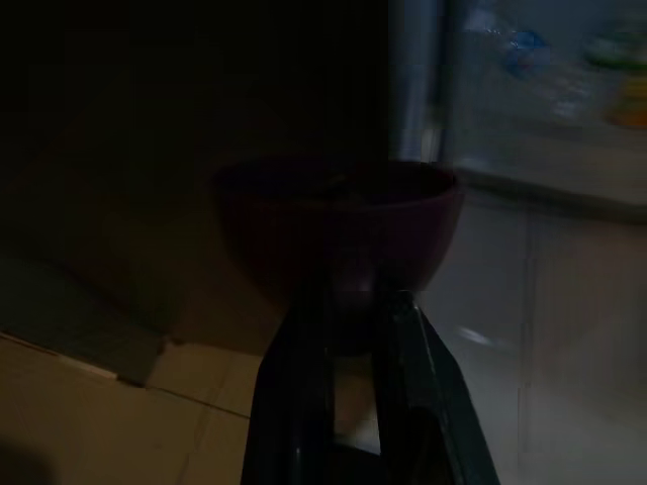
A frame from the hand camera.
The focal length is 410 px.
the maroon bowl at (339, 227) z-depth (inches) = 3.8
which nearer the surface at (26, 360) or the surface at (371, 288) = surface at (371, 288)
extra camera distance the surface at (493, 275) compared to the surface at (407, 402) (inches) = 31.6
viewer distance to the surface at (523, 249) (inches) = 35.1
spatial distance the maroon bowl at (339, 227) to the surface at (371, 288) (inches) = 0.6
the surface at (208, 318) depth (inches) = 27.9
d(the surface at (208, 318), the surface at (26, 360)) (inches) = 20.3
